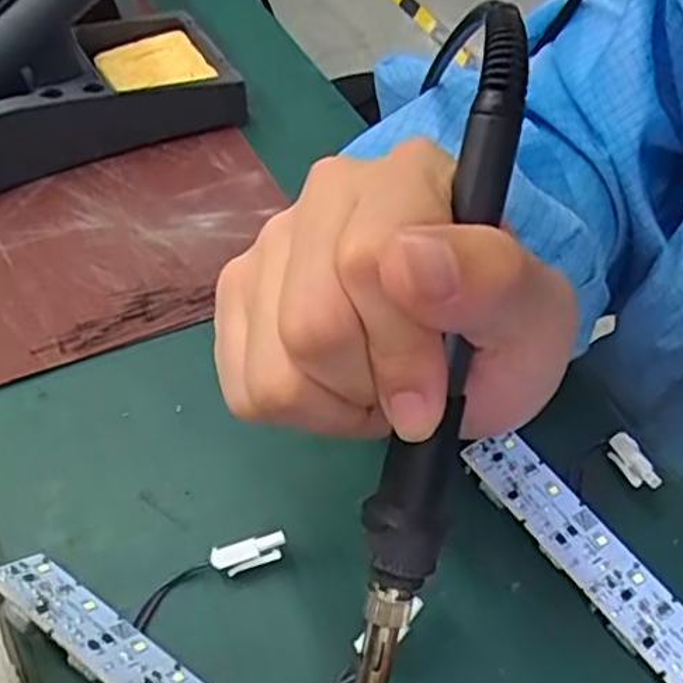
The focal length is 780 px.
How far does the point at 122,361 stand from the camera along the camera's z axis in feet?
1.08

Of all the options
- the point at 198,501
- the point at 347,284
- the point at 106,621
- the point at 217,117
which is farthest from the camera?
the point at 217,117

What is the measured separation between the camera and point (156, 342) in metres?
0.34

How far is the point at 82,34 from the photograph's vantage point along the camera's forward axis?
41.1 cm

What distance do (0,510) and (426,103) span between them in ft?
0.71

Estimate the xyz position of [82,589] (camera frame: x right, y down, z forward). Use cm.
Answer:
(-8.8, 8.4, 26.0)

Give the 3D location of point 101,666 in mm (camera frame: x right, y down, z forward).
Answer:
(-72, 98, 231)

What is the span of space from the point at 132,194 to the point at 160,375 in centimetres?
11.1

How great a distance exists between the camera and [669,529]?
35.6 centimetres

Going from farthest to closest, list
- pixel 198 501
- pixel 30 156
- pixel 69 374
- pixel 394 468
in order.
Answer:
pixel 30 156 → pixel 69 374 → pixel 198 501 → pixel 394 468

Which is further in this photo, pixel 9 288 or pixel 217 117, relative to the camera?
pixel 217 117

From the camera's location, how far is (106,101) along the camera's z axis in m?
0.38

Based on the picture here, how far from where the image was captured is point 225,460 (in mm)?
300

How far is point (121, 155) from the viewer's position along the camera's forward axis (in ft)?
1.33

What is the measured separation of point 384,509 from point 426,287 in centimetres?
6.6

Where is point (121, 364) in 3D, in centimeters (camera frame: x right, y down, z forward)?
(-9.4, 1.0, 32.9)

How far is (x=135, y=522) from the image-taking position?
28.5 centimetres

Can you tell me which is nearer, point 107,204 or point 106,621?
point 106,621

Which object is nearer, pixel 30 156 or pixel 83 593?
pixel 83 593

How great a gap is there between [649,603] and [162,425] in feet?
0.62

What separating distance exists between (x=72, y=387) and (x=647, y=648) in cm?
23.5

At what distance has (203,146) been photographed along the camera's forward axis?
1.361ft

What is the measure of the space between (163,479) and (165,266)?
109 mm
